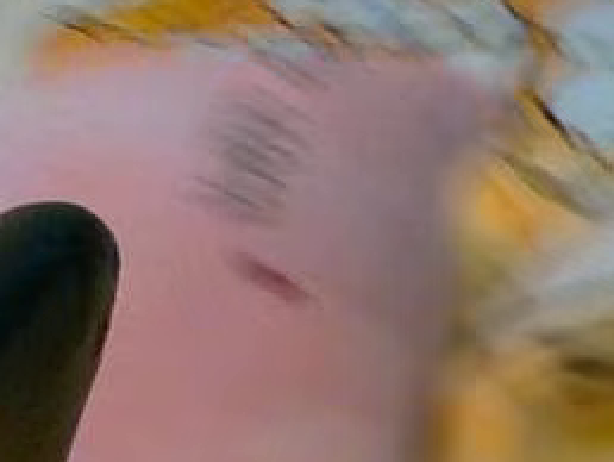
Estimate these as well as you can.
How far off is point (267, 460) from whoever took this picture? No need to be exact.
18 centimeters.
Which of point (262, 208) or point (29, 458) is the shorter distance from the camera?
Point (29, 458).
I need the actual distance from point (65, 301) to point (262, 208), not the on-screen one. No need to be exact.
14 centimeters.
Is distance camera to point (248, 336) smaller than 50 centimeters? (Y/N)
Y.
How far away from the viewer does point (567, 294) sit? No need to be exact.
26 centimeters.
